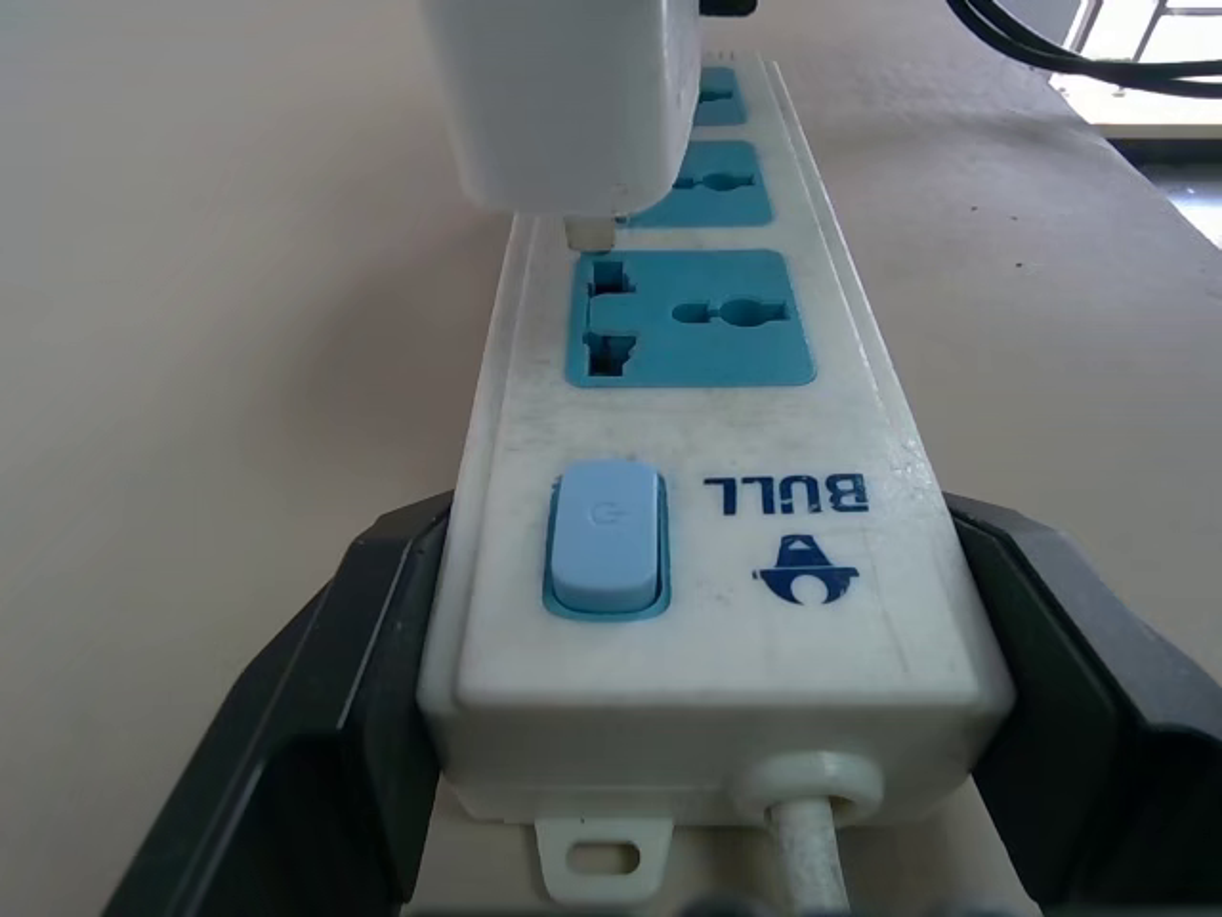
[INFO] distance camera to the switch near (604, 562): 0.077 metres
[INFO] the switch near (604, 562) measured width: 0.011 metres
